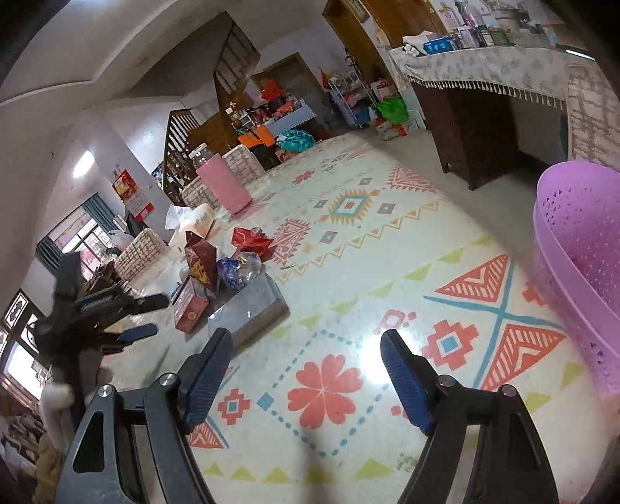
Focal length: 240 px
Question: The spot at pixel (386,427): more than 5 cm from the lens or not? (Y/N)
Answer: Y.

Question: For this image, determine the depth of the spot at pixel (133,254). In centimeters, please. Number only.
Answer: 90.9

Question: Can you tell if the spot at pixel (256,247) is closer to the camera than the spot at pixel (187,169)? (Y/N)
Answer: Y.

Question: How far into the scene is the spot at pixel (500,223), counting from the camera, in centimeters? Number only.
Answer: 95.1

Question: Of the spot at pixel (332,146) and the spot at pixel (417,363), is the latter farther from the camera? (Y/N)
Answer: N.

